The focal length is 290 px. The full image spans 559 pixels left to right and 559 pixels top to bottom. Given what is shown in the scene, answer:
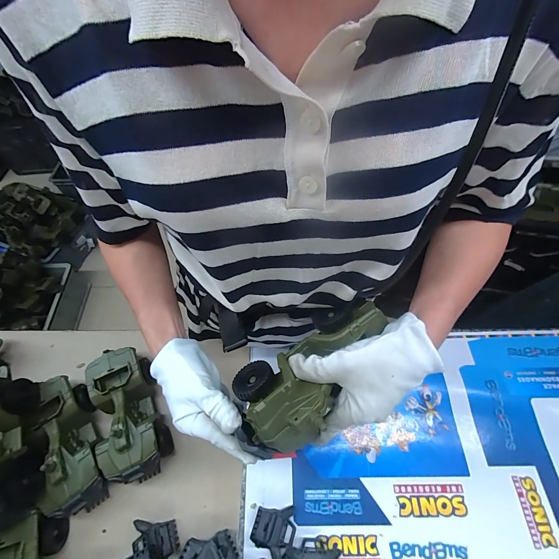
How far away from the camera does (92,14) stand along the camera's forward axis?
15.2 cm

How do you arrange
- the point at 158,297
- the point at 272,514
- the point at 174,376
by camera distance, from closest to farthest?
the point at 174,376, the point at 158,297, the point at 272,514

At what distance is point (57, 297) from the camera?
117.1cm

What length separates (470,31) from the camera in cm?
14.9

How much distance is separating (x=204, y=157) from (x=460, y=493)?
0.54m

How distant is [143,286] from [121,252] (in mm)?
49

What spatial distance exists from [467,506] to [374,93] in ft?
1.73

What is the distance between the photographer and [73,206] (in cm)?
133.9

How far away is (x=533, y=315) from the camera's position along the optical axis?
0.67m

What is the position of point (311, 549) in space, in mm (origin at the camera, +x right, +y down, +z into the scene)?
(42, 358, 382)

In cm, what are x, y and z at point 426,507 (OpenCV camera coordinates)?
(20.6, 32.0, 40.5)

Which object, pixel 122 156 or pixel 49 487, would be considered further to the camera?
pixel 49 487

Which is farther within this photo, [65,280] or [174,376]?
[65,280]

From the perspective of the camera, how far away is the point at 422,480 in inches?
16.58

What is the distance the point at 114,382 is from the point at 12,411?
12.0 centimetres

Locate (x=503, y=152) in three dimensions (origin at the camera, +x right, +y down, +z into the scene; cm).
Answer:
(18.3, -10.4, 23.5)

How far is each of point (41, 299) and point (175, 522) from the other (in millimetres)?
1104

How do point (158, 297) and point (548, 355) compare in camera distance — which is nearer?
point (158, 297)

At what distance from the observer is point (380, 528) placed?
39.6cm

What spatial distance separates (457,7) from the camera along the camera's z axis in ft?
0.46

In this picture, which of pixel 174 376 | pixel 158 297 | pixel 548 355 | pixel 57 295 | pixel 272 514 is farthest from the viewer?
pixel 57 295

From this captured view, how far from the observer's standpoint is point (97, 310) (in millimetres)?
1348

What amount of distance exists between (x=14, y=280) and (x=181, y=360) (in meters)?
1.23
